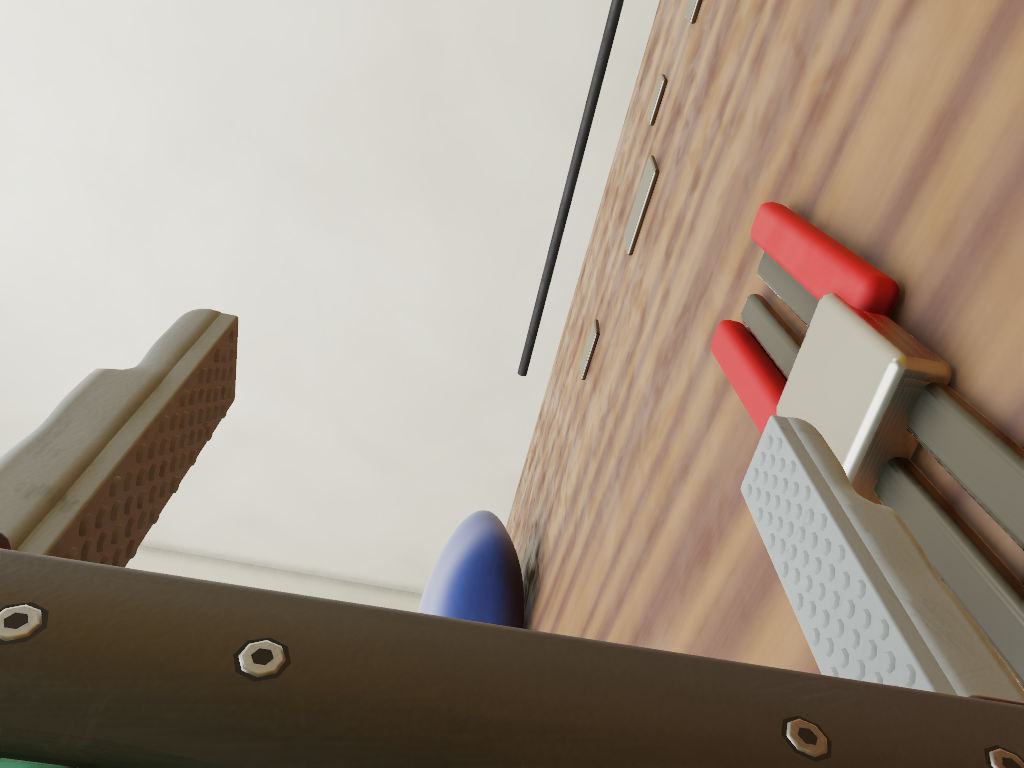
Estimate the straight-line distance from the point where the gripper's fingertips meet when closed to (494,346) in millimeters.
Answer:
1686

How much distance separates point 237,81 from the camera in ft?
5.006

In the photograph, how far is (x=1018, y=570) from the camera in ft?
0.582

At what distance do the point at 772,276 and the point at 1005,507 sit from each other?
0.174 metres

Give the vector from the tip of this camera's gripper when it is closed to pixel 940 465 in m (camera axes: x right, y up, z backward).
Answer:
(0.118, -0.017, -0.047)

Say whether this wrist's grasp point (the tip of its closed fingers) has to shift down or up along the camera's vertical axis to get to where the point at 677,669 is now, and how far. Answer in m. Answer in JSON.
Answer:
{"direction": "down", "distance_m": 0.024}

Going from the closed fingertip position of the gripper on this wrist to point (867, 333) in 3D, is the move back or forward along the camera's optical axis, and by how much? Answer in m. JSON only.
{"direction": "forward", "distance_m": 0.064}

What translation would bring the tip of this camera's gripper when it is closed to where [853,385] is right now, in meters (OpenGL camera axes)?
(0.102, 0.004, -0.065)

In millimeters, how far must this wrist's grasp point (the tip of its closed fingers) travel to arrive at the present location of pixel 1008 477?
115

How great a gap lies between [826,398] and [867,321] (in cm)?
2.6

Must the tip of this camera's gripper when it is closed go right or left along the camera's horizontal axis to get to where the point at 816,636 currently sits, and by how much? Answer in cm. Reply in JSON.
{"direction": "right", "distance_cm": 5.3}

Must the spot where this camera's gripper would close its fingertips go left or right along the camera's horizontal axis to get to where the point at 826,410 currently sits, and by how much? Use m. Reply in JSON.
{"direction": "right", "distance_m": 0.100}

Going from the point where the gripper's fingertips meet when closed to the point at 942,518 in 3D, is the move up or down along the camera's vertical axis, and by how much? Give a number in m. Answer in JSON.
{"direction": "down", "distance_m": 0.029}

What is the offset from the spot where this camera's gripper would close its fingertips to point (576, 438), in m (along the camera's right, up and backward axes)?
(0.064, -0.048, -0.589)

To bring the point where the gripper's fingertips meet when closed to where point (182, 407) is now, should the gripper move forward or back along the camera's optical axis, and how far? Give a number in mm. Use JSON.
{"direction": "back", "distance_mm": 35}

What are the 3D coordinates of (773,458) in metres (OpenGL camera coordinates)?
(0.053, -0.015, -0.159)

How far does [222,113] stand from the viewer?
5.126ft

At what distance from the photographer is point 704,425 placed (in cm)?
40.3

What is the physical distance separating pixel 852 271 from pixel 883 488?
7.4 centimetres

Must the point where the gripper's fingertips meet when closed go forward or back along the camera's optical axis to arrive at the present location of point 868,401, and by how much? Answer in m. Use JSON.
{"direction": "forward", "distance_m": 0.055}
